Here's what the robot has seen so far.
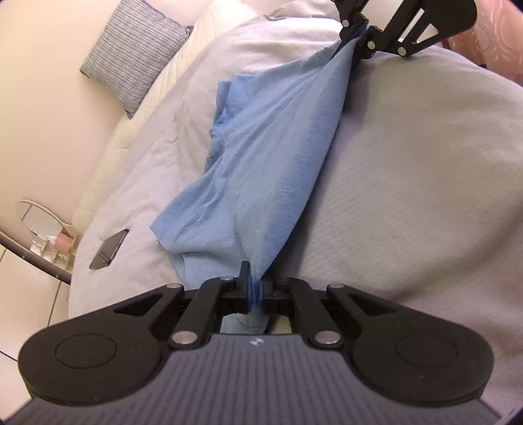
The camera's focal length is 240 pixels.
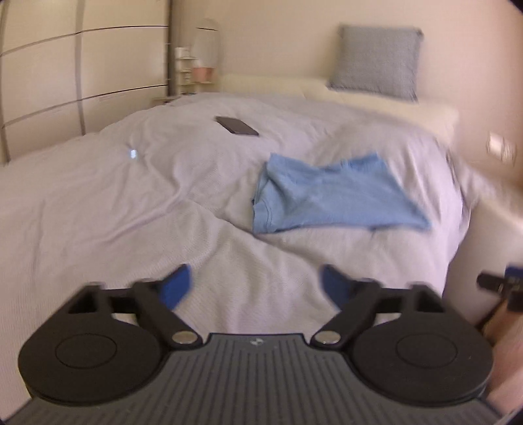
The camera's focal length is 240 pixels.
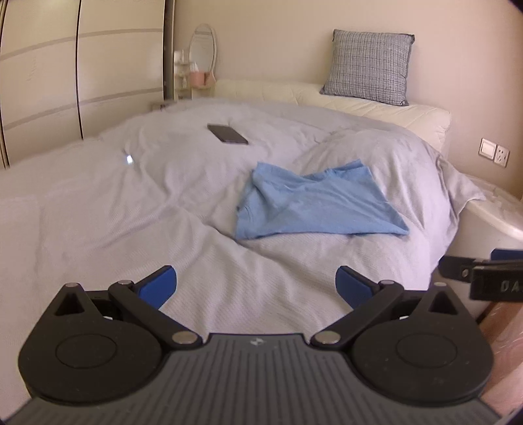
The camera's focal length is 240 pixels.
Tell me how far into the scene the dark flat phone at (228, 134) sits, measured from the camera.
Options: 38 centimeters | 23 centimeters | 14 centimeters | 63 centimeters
63 centimeters
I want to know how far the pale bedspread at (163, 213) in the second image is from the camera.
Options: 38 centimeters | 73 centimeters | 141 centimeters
38 centimeters
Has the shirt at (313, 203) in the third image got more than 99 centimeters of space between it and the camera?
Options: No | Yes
No
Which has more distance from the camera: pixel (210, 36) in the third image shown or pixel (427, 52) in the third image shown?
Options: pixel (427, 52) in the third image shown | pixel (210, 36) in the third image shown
pixel (210, 36) in the third image shown
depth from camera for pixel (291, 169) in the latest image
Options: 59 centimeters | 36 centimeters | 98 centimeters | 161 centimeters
59 centimeters
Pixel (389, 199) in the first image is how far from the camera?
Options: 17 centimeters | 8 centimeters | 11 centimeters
11 centimeters
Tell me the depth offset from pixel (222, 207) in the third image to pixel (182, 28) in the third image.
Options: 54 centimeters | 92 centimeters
92 centimeters
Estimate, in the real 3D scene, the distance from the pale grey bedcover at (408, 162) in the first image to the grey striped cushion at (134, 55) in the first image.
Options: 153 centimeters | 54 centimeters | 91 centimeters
91 centimeters
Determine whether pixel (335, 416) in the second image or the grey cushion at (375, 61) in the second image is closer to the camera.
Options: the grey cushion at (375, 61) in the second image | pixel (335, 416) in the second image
pixel (335, 416) in the second image
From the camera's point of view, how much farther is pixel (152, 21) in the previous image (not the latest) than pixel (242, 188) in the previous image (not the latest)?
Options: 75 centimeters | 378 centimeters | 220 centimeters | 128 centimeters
75 centimeters
